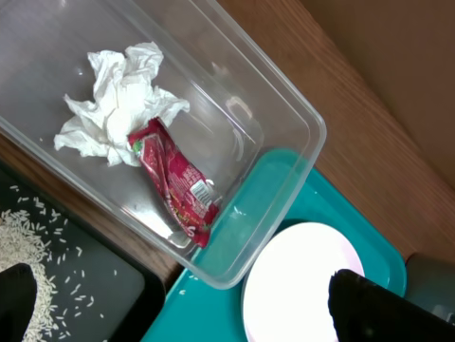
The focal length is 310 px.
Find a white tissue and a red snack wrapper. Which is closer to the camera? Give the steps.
White tissue: at (129, 103), depth: about 27.5 cm
Red snack wrapper: at (179, 180), depth: about 31.0 cm
Compare the depths: 27.5 < 31.0
Closer to the camera: white tissue
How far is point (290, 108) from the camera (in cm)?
29.8
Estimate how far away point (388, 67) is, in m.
0.429
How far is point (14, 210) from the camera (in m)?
0.283
